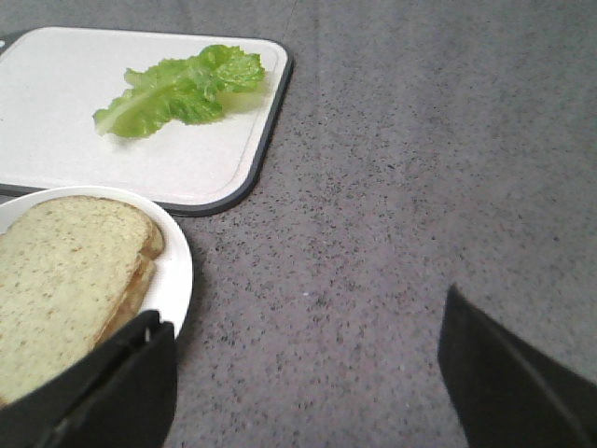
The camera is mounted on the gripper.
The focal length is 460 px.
The lateral move that lines the hand up with the lettuce is 110 millimetres left.
To reach the bread, the hand has to go left.
The forward distance from the fingertips along the gripper's axis to the lettuce is 322 millimetres.
With respect to the gripper tips, the lateral displacement of the plate located at (169, 293) is 81 millimetres left.
The forward offset of the plate located at (169, 293) from the gripper's fingertips along the gripper's axis is 147 millimetres.
